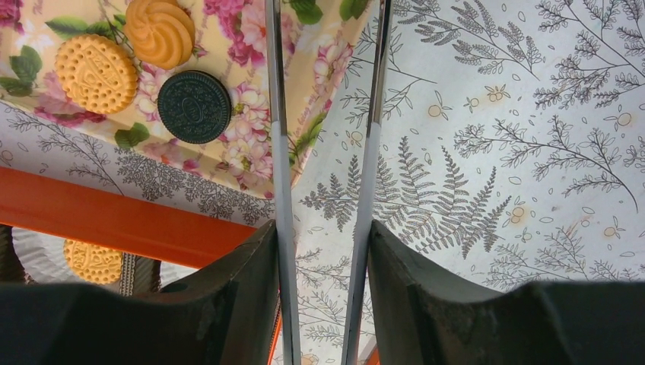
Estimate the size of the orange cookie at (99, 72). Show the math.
Real size ≈ 4.8 cm
Edge pixels: (63, 89), (130, 59)
Size in pixels = √((130 − 63)² + (89 − 59)²) = 73 px
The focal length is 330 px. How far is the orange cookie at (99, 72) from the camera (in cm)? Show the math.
Distance = focal length × real size / size in pixels = 330 × 4.8 / 73 = 21.7 cm
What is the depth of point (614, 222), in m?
0.256
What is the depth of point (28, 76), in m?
0.215
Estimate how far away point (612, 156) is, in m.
0.237
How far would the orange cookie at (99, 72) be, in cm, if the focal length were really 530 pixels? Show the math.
Distance = focal length × real size / size in pixels = 530 × 4.8 / 73 = 34.8 cm
